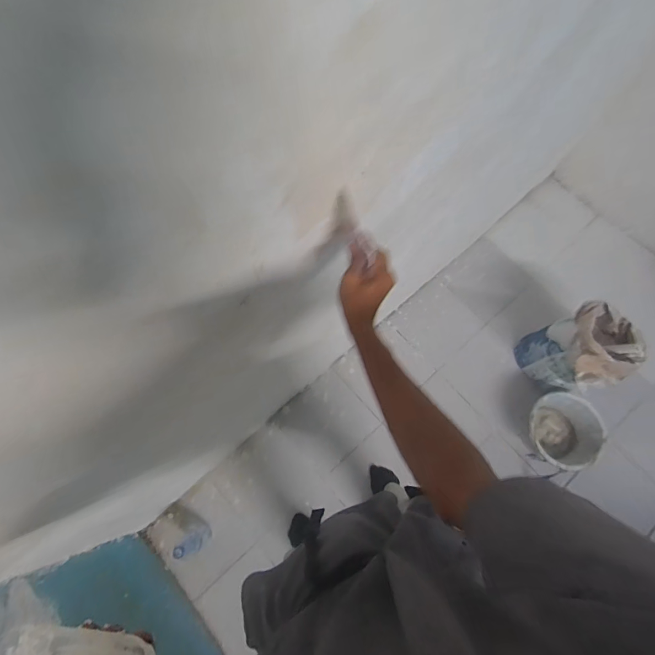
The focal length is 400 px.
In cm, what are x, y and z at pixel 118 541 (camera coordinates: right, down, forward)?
(-59.8, 61.3, 114.5)

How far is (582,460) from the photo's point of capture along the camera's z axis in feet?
4.360

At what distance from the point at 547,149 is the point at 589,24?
44.0 centimetres

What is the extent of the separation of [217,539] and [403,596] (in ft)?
3.672

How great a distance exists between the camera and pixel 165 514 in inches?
51.38

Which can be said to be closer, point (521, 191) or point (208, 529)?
point (208, 529)

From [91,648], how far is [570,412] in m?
1.402

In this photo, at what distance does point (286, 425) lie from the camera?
1435 mm

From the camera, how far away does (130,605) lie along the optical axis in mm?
950

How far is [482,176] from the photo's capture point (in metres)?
1.702

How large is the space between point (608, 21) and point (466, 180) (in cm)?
63.4

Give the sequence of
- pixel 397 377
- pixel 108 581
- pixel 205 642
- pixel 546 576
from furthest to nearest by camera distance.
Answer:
pixel 205 642, pixel 108 581, pixel 397 377, pixel 546 576

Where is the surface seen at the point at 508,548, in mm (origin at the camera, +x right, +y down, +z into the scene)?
(150, 183, 330)

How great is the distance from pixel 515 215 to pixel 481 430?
1039mm

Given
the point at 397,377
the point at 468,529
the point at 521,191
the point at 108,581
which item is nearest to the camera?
the point at 468,529

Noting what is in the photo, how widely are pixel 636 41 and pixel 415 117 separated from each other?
747 mm

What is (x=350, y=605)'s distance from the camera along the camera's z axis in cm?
40.7

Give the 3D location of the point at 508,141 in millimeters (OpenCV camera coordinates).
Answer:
(755, -775, 1663)

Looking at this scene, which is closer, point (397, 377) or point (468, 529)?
point (468, 529)

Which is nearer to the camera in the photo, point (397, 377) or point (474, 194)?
point (397, 377)

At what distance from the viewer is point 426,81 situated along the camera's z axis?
1645 millimetres

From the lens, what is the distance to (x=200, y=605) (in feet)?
4.064

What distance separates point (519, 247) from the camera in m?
1.873
